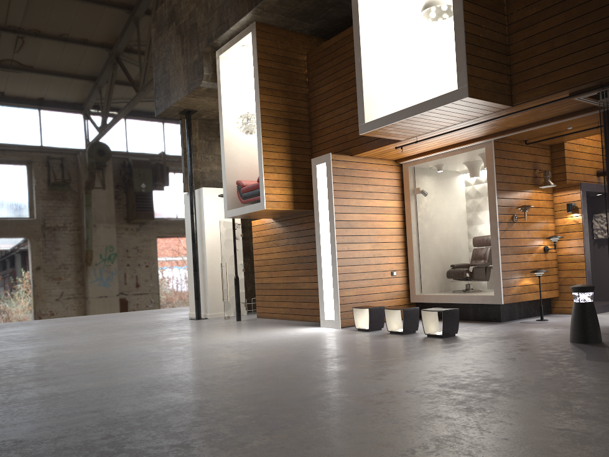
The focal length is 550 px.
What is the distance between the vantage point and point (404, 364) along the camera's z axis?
576 centimetres

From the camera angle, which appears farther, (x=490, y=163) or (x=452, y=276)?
(x=452, y=276)

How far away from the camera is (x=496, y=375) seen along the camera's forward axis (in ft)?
16.4

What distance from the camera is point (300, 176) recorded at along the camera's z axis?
10.8m

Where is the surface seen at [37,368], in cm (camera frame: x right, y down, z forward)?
(-336, 176, 680)

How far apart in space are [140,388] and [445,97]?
5053 millimetres

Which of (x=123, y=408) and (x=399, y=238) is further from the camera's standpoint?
(x=399, y=238)

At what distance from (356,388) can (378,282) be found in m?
5.51

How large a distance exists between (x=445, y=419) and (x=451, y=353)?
2796 mm

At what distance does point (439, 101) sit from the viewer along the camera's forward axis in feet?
23.8

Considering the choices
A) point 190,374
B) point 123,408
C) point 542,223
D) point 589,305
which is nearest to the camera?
point 123,408

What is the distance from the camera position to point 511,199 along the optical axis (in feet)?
30.6

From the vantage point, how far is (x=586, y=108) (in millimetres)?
7713

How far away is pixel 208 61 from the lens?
1180 cm

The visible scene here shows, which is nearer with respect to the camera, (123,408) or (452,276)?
(123,408)

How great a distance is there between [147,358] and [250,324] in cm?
423

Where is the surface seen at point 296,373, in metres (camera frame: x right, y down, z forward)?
(-0.08, 1.49, 5.56)

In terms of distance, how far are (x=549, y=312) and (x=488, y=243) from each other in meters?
1.66

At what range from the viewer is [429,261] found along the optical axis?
10.8 metres

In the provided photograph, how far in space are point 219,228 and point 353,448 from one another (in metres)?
10.9

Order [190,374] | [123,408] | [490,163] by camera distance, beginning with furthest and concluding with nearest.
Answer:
[490,163] > [190,374] > [123,408]

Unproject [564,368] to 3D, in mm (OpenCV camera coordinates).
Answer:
(2444, 1313, 5134)

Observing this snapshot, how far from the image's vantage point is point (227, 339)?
347 inches
